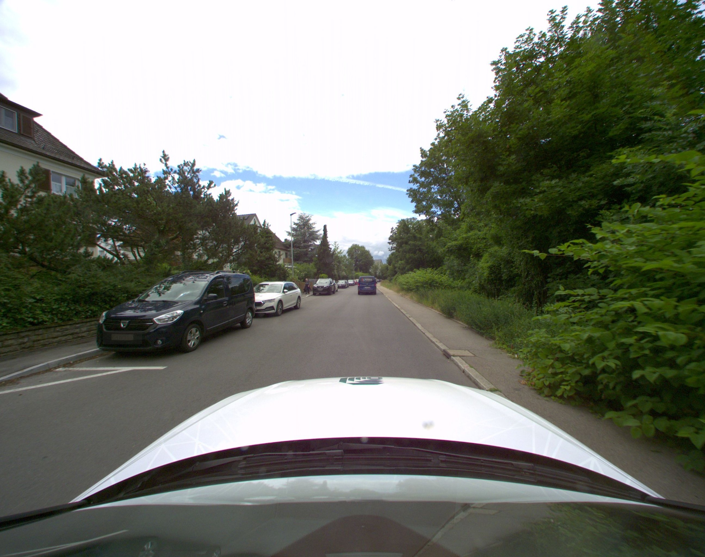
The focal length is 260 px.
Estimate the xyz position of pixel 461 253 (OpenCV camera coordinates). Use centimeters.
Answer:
(659, -146, 1674)

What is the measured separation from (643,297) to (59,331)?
999 cm

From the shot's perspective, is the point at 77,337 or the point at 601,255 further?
the point at 77,337

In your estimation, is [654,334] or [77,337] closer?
[654,334]

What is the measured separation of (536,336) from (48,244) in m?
11.3

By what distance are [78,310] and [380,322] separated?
8280mm

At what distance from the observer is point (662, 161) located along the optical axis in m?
2.13

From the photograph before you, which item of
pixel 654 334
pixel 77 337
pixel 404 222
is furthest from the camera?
pixel 404 222

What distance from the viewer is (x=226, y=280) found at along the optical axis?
24.4ft

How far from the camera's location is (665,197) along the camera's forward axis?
237 cm

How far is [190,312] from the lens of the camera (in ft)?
18.7

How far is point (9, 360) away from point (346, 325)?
293 inches

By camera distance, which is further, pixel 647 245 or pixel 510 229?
pixel 510 229

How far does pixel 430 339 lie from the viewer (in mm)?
6609

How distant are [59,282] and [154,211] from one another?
2.98 m

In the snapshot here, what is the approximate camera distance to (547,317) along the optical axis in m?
2.99

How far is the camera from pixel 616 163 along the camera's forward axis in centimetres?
233

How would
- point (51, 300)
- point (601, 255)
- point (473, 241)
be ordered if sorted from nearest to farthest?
point (601, 255)
point (51, 300)
point (473, 241)

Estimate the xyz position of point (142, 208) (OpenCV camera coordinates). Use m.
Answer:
(-6.60, -2.06, 8.08)

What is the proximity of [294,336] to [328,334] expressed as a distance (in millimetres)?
931

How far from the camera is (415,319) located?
9.64m

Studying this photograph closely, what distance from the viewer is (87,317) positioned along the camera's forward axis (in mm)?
6779

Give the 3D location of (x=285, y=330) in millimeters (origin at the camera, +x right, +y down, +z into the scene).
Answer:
(-2183, 1620, 8068)
